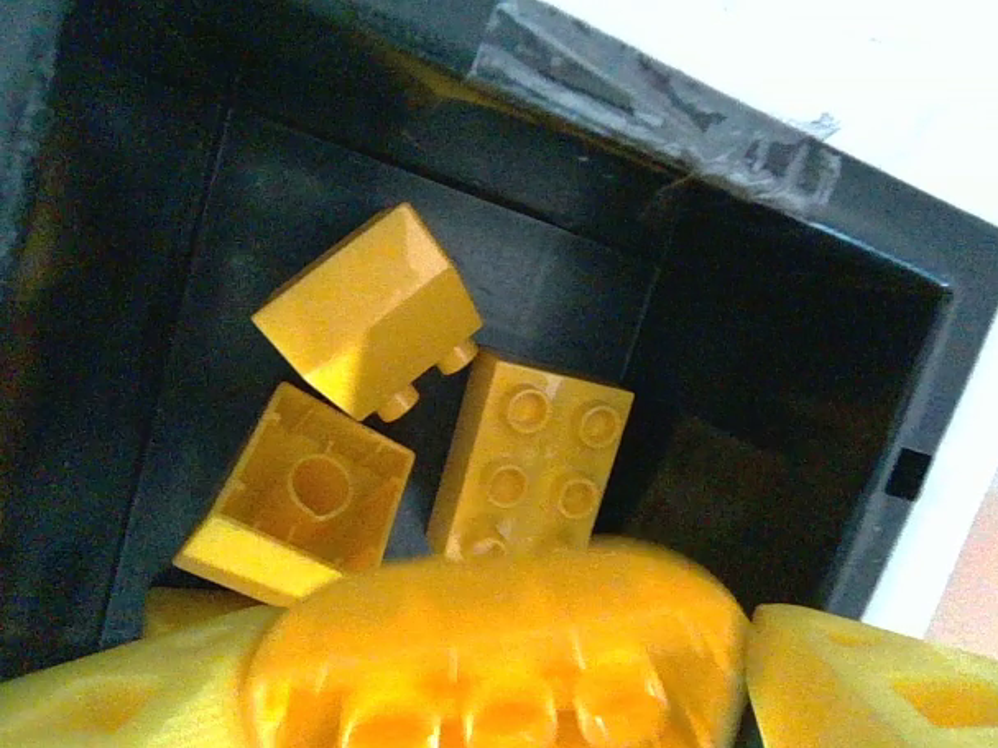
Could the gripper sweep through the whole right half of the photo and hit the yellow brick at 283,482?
no
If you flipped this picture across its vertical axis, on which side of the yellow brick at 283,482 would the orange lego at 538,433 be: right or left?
left
